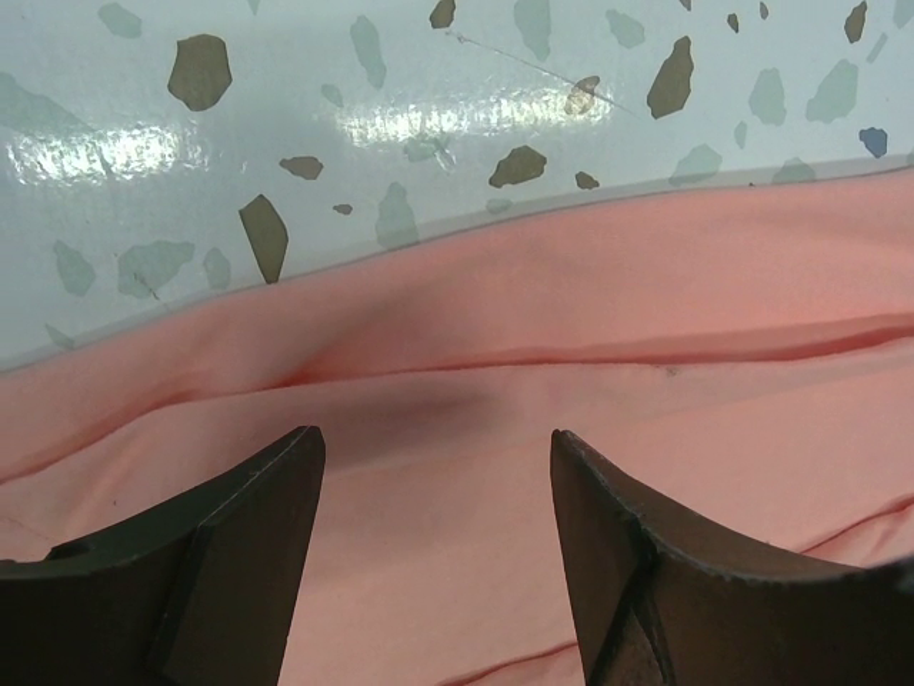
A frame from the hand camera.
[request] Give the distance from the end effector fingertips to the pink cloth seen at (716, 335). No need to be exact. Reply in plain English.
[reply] Measured at the fingertips, my distance to the pink cloth seen at (716, 335) is 123 mm.
